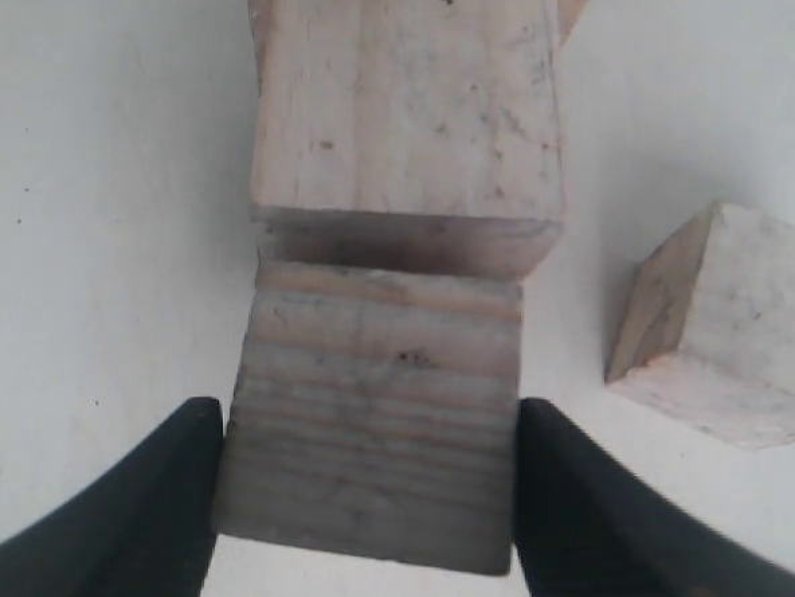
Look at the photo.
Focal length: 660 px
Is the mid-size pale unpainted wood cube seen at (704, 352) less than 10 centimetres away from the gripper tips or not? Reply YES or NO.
YES
